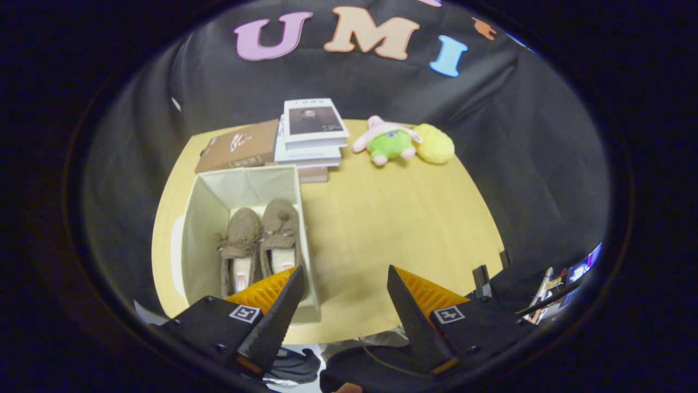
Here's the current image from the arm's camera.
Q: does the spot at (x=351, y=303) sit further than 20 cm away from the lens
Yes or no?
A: yes
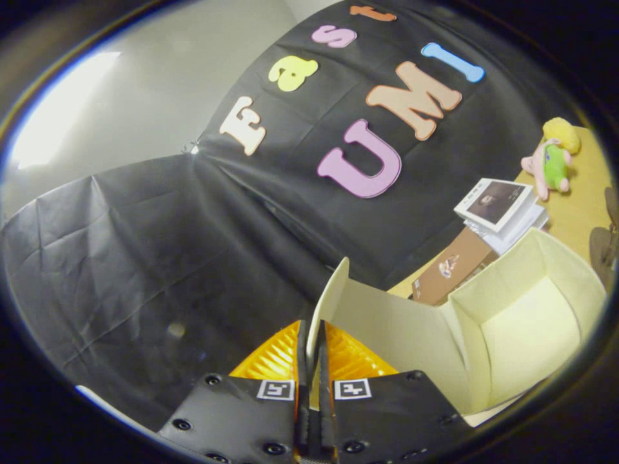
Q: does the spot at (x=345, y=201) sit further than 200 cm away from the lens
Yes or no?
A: no
